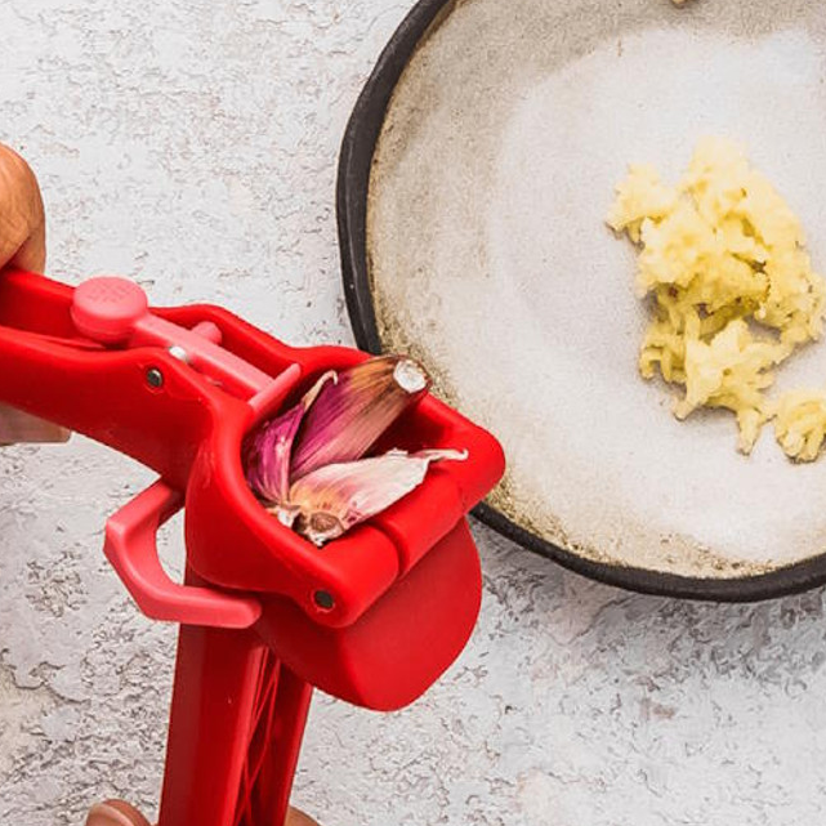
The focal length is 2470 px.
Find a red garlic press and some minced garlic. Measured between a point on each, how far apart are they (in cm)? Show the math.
Red garlic press: pixel (233, 547), depth: about 50.0 cm
Minced garlic: pixel (729, 294), depth: about 66.2 cm
Difference in the image plane: about 13.6 cm
Depth difference = 66.2 - 50.0 = 16.2 cm
Distance = sqrt(difference in the image plane^2 + depth difference^2) = sqrt(13.6^2 + 16.2^2) = 21.2 cm
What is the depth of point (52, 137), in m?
0.672
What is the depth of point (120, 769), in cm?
66.8
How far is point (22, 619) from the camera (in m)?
0.668
